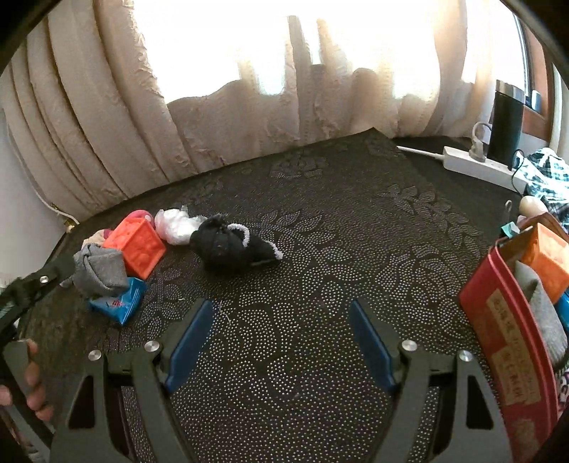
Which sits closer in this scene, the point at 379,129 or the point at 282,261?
the point at 282,261

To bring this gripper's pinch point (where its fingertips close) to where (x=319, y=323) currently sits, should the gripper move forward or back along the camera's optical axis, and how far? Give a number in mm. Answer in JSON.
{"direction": "forward", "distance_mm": 21}

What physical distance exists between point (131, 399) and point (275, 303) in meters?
0.159

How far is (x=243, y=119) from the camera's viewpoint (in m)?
0.332

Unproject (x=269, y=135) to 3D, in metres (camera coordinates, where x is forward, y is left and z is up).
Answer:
(0.359, 0.020, 0.192)

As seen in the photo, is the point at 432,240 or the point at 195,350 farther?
the point at 432,240

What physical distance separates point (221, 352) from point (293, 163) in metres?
0.282

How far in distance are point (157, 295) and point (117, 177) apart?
0.338m

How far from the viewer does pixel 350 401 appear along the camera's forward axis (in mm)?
105

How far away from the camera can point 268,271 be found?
193mm

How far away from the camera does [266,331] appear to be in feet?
0.502

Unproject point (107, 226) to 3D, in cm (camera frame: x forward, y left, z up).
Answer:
(33.1, 34.1, 3.2)

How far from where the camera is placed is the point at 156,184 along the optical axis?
398 mm

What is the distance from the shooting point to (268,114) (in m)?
0.320

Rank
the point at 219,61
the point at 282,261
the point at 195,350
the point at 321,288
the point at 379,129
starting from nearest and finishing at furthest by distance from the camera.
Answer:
the point at 195,350
the point at 321,288
the point at 282,261
the point at 219,61
the point at 379,129

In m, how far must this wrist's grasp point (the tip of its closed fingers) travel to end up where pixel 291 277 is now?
0.057

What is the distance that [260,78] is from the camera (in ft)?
0.871

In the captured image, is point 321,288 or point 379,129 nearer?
point 321,288

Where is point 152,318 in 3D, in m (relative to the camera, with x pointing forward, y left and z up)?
(0.176, 0.123, -0.073)

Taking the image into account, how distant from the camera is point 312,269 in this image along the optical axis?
7.33 inches

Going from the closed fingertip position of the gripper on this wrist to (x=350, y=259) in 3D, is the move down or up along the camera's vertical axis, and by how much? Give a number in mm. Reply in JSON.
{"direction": "up", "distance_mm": 22}

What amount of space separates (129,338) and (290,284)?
0.168 m

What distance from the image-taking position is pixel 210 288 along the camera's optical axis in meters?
0.191

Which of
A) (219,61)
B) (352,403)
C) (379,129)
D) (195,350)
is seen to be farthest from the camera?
(379,129)

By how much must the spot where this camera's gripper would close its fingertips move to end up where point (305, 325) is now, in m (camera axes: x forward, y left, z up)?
(0.022, -0.017, -0.023)

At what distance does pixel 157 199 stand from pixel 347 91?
397 millimetres

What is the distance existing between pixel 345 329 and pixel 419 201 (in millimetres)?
184
